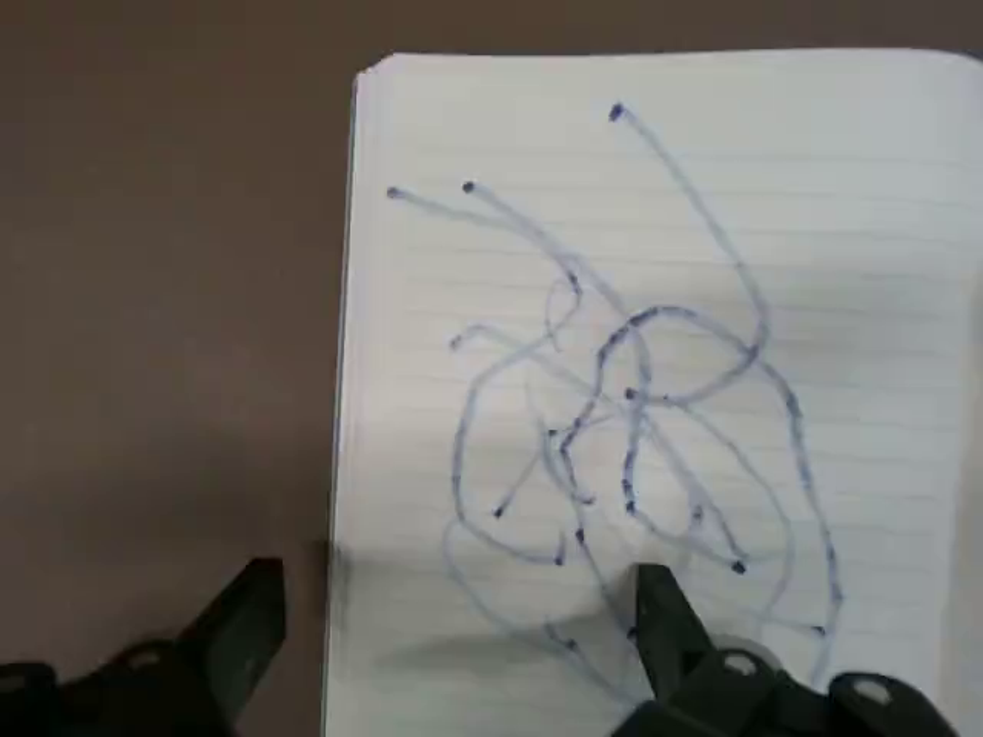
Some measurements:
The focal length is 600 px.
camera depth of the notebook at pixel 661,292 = 137 mm
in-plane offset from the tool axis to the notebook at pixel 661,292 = 47 mm right, 72 mm up
